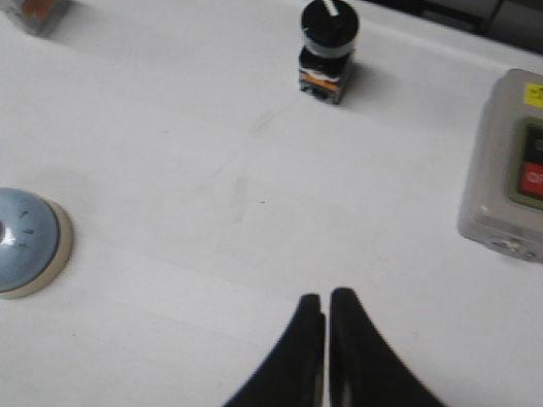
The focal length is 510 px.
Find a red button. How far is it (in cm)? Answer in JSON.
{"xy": [539, 178], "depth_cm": 28.3}
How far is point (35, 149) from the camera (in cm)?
32.6
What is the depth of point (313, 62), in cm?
31.1
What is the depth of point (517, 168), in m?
0.285
